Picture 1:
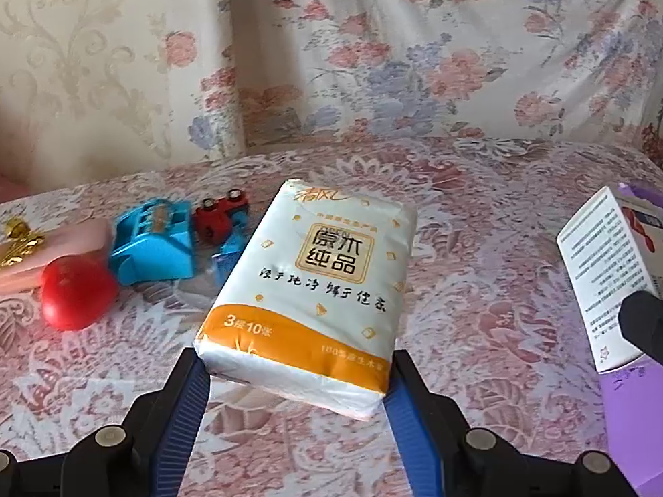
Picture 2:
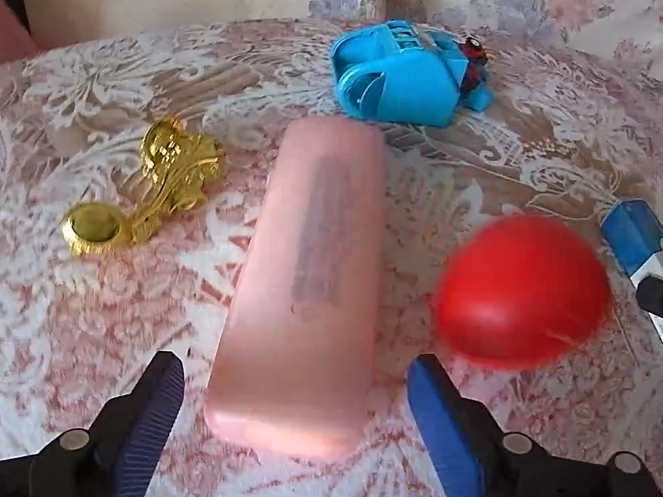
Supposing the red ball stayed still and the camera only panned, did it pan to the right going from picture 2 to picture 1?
yes

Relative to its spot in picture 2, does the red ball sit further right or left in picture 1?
left

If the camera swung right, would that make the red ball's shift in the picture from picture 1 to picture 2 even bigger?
no

